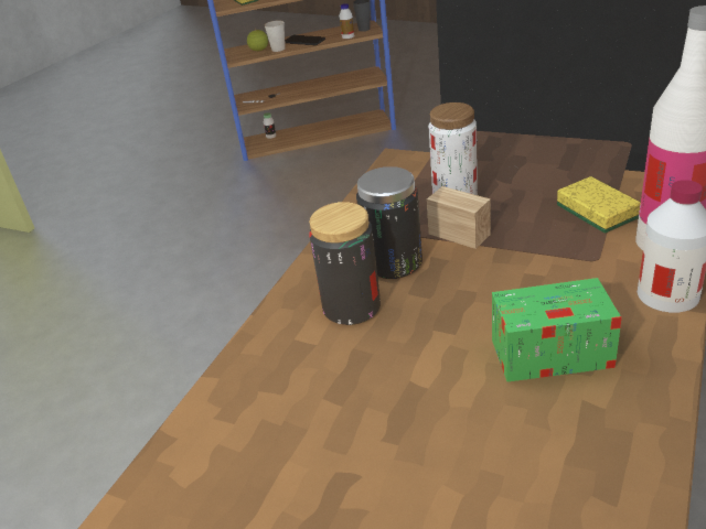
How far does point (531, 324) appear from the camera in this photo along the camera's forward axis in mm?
756

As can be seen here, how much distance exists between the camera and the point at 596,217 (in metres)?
0.996

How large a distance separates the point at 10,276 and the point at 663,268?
2.248 metres

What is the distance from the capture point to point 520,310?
77.6 centimetres

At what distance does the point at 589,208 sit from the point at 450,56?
611 millimetres

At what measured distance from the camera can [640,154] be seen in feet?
4.755

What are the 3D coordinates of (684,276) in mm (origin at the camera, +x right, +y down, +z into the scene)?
(370, 13, 823)

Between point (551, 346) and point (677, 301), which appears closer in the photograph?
point (551, 346)

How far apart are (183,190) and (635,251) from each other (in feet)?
7.083

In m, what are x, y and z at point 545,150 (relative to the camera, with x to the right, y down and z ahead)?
(0.315, -0.187, 1.200)

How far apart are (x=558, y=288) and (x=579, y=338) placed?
0.208 ft

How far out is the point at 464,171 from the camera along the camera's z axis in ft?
3.369

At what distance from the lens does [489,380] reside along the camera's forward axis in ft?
2.619

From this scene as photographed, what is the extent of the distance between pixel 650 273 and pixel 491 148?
448mm

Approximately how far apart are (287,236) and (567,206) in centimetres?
152.4

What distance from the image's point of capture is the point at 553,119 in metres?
1.479

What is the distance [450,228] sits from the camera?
39.68 inches

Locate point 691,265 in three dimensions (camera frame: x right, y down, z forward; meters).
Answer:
(0.373, 0.001, 0.814)

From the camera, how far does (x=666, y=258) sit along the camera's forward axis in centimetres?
81.7
